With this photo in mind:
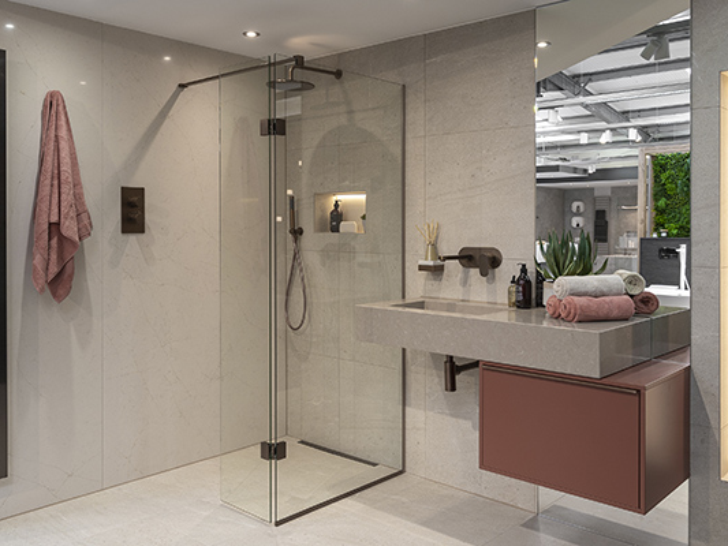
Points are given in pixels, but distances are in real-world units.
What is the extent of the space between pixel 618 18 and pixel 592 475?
1961mm

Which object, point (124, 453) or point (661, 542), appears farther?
point (124, 453)

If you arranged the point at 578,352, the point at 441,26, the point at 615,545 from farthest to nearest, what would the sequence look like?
the point at 441,26
the point at 615,545
the point at 578,352

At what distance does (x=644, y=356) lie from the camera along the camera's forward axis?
275 centimetres

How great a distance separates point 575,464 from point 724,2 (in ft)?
6.29

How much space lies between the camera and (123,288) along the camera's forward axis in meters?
3.63

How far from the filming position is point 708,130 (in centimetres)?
269

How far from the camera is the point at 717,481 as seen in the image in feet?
8.96

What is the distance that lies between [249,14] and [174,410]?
7.39 feet

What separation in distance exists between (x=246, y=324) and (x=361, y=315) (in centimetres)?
56

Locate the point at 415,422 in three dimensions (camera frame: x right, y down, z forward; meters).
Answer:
(0.29, 0.85, 3.76)

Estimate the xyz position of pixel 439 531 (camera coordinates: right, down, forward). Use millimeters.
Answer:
(351, 1210, 3098)

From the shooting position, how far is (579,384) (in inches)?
102

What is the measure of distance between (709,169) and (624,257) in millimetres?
491

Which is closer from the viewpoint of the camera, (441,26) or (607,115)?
(607,115)

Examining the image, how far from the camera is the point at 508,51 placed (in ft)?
10.8

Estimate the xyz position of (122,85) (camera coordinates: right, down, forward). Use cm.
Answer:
(-131, -102, 357)

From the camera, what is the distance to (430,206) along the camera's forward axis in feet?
11.9

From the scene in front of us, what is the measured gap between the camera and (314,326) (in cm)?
322

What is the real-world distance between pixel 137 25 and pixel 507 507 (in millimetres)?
3173

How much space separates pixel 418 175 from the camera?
368 centimetres

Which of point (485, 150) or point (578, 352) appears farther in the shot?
point (485, 150)

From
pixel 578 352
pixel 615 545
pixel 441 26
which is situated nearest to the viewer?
pixel 578 352
